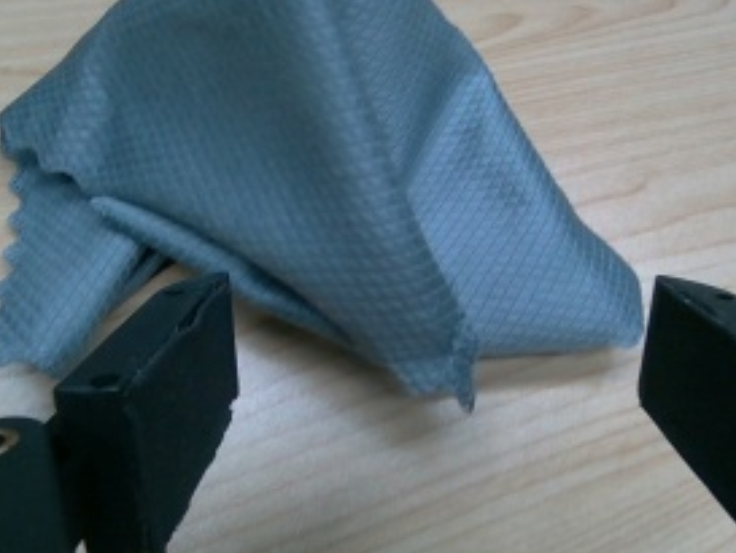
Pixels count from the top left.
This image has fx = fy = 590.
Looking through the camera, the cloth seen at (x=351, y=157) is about 0.12 metres away.
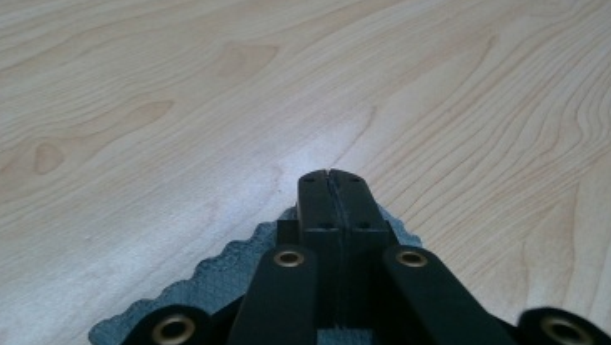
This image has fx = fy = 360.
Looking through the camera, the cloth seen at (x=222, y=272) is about 0.12 metres away.
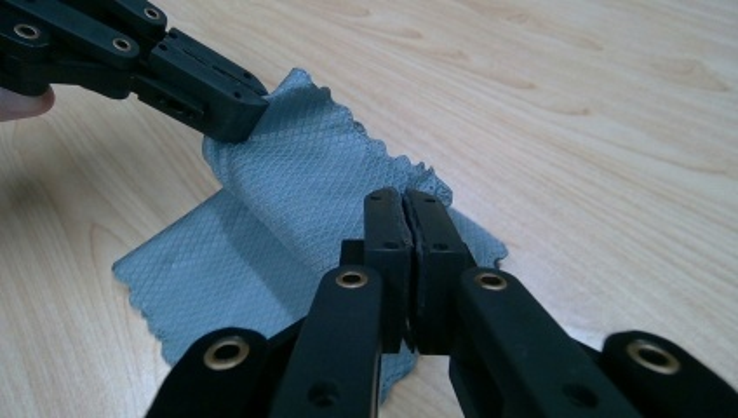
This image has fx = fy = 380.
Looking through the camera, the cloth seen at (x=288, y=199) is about 0.12 metres away.
